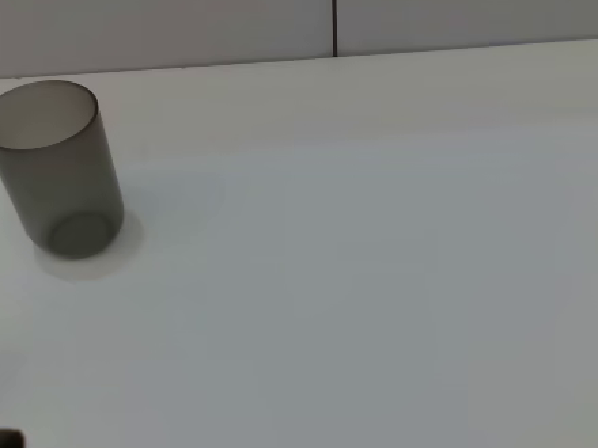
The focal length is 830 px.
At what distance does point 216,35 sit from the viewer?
64.5 centimetres

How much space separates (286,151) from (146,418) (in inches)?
8.92

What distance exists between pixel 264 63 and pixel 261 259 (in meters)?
0.215

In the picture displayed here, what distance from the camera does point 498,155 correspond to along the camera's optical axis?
0.570 meters

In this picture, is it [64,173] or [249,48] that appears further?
[249,48]

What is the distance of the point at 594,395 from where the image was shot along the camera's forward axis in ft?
1.415

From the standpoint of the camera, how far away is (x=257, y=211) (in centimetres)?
53.7

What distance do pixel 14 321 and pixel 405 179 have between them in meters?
0.262

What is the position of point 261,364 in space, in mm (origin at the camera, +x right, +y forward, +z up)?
(-20, 450, -77)

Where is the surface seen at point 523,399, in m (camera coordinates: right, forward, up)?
(0.117, 0.430, -0.092)

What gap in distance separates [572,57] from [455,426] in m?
0.353

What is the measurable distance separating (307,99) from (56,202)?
0.221 metres

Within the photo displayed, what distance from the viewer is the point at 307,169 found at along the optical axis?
0.565 meters

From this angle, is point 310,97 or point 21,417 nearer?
point 21,417

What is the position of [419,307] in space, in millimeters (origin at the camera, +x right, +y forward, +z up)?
(69, 476, -48)

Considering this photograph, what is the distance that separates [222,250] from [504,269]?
17.2 centimetres

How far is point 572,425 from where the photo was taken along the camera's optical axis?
419 millimetres

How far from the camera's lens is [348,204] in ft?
1.769

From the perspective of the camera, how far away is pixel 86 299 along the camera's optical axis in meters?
0.488

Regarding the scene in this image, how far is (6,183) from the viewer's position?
476 mm

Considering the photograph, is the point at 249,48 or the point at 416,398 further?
the point at 249,48
